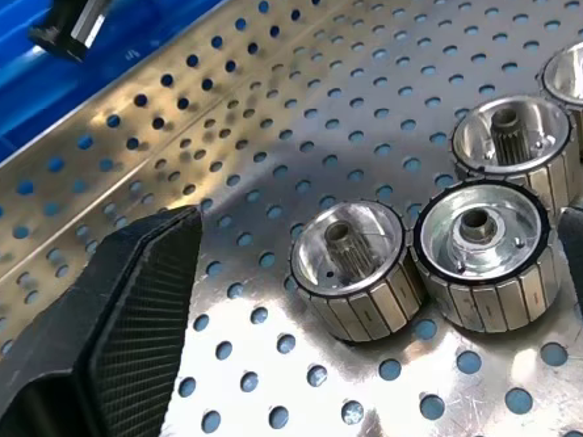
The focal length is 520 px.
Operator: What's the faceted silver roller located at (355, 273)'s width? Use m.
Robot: Around 0.031m, I'd say.
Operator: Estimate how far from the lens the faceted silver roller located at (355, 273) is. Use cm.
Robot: Around 13.8cm.
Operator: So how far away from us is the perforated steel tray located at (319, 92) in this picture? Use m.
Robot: Somewhere near 0.235m.
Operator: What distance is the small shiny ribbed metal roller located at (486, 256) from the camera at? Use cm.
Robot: Roughly 12.7cm from the viewpoint.
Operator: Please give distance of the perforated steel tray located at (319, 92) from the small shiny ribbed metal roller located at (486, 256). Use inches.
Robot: Somewhere around 5.1in.
